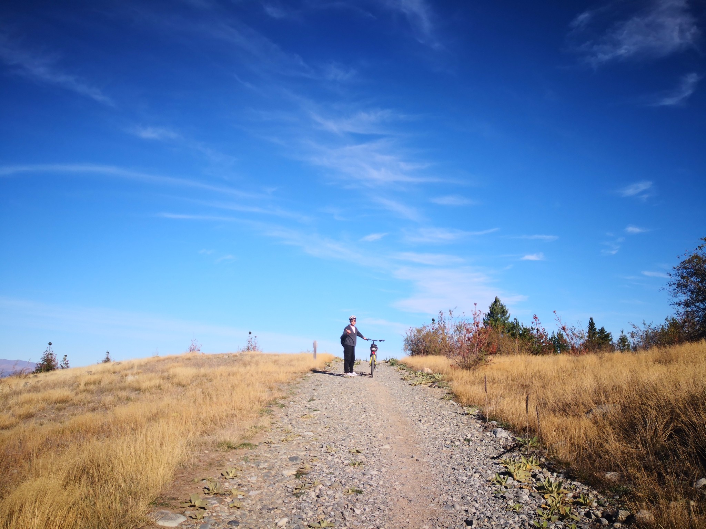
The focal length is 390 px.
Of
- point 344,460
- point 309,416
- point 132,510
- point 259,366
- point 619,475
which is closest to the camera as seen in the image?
point 132,510

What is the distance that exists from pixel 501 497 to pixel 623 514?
1.47 meters

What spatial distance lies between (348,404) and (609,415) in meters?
6.93

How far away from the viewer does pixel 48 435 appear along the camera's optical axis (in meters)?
9.89

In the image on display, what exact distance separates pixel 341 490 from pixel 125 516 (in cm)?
278

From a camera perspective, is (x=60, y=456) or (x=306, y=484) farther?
(x=60, y=456)

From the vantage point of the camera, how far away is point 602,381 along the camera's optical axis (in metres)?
10.6

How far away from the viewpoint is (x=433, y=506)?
5.39 metres

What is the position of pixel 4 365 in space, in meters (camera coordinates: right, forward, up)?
(-22.96, 26.02, -6.65)

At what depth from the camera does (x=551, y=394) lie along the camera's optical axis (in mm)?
10492

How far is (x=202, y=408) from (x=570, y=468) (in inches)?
351

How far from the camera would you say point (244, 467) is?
6.67m

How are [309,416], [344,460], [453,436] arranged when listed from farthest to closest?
[309,416] > [453,436] > [344,460]

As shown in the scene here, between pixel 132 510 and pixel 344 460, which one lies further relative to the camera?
pixel 344 460

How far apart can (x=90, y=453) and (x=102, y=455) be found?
658 millimetres

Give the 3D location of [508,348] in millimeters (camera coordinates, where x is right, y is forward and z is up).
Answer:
(12094, 30703, -6537)

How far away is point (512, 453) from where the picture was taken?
7543 mm

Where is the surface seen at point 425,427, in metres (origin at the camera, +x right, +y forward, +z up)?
(1.75, 9.54, -3.96)

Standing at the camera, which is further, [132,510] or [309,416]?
[309,416]

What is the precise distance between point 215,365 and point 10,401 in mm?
10353

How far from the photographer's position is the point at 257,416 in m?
10.2

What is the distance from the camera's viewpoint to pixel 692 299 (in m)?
21.2

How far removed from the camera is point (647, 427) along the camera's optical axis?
6738mm
